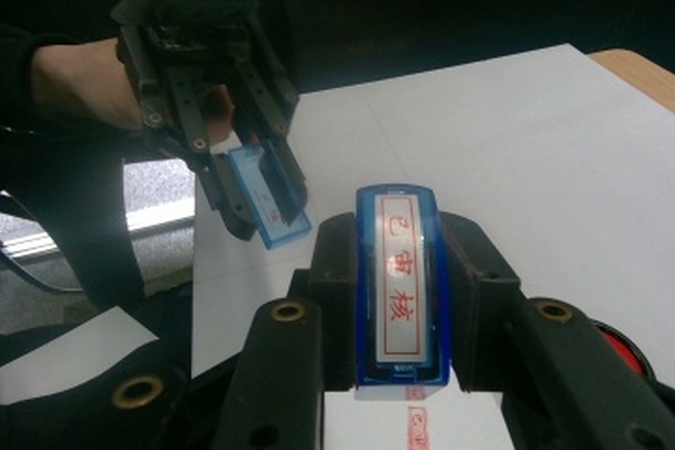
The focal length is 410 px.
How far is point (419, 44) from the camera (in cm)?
113.9
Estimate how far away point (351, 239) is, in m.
0.093
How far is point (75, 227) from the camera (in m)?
0.406
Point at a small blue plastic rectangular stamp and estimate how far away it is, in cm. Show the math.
Pixel: (402, 276)
Opposite edges: (402, 184), (404, 383)
Size in pixels = √((404 − 402)² + (383 − 184)²) = 199 px
Physical size ≈ 4.6 cm
Distance from the camera = focal length × physical size ÷ size in pixels = 410 × 4.6 ÷ 199 = 9.5 cm
